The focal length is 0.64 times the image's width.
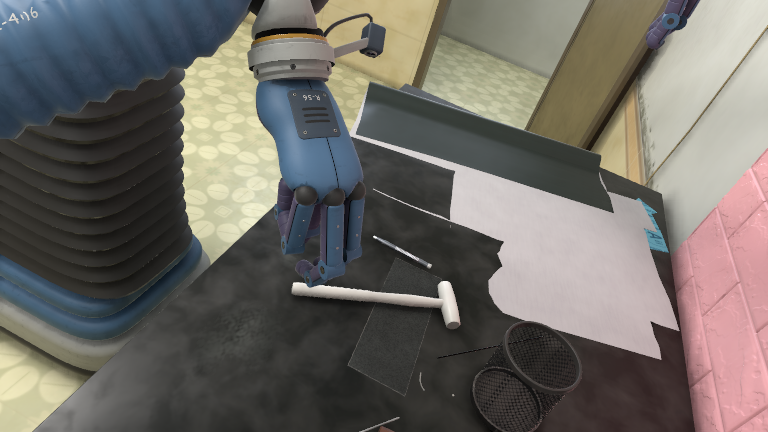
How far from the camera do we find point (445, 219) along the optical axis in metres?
0.789

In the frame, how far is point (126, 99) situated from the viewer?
87.5 cm

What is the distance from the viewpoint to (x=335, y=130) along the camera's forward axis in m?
0.371

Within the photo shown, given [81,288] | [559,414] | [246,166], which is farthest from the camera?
[246,166]

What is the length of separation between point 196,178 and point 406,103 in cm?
109.8

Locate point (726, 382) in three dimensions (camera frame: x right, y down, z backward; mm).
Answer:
(411, 200, -596)

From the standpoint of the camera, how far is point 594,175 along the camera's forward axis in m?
1.040

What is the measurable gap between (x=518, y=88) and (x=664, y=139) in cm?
227.4

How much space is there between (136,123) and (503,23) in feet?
10.738

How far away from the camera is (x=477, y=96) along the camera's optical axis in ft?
10.231

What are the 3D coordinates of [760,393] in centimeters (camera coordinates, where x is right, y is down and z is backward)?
(40.6, 19.1, -53.5)

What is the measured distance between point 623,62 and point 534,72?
1.978m

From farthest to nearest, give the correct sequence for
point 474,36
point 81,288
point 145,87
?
point 474,36 > point 81,288 > point 145,87

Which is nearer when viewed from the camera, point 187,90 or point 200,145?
point 200,145

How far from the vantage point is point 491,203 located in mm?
859

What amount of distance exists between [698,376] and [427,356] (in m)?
0.374

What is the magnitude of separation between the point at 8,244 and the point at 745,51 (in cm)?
159.5

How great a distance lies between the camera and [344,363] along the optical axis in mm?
544

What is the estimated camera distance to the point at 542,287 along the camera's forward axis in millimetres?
726

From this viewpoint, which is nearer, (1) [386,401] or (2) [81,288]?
(1) [386,401]

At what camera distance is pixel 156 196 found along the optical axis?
3.577 ft

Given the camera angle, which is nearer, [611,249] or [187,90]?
[611,249]

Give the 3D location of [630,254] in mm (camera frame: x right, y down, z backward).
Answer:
(423, 66, -852)
